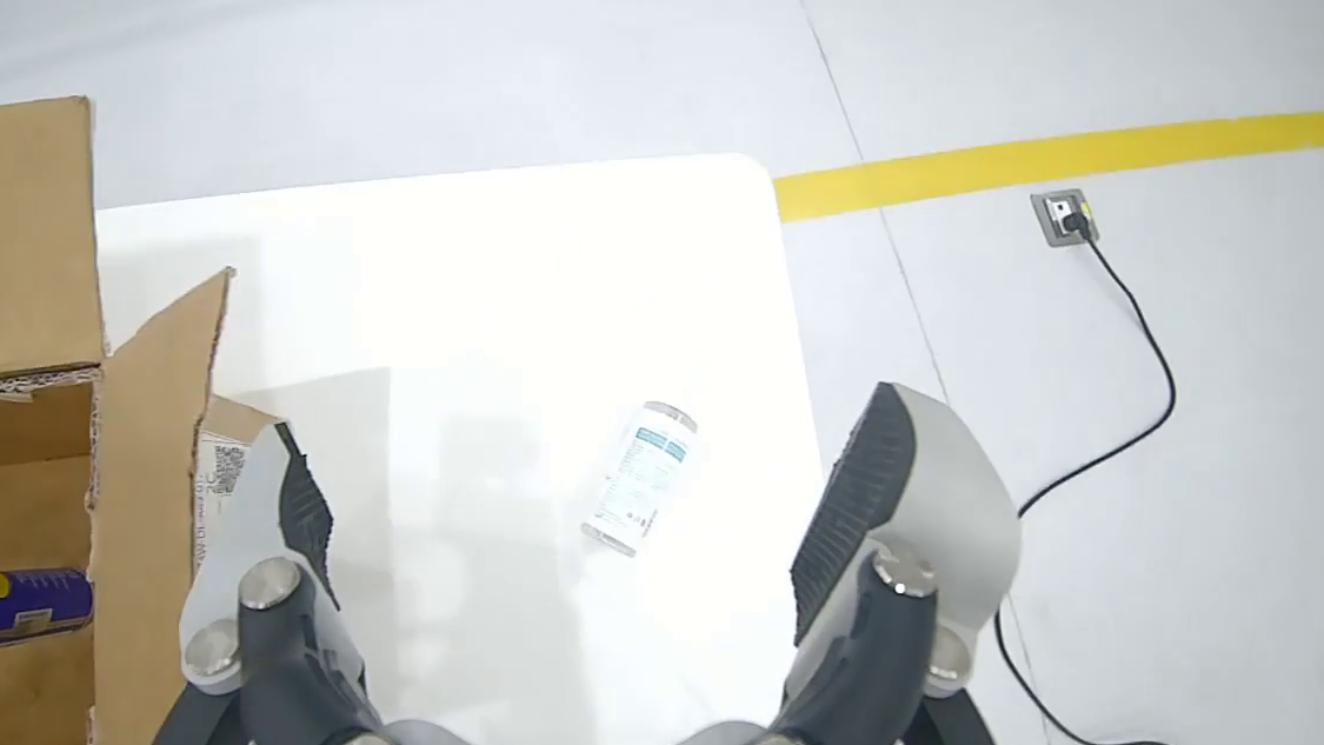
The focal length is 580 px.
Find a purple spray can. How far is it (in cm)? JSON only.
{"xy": [22, 606], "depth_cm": 31.6}
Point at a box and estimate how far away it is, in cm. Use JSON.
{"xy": [12, 443], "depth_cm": 32.6}
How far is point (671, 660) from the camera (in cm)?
35.0
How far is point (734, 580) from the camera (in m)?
0.362
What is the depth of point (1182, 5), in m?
1.295
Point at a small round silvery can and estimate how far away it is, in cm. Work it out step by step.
Location: (660, 438)
Opposite edges: (605, 542), (676, 408)
Apparent span = sqrt((676 - 605)**2 + (542 - 408)**2) = 152 px
True span ~ 9.1 cm
Depth = focal length * true span / apparent span = 580 * 9.1 / 152 = 34.7 cm
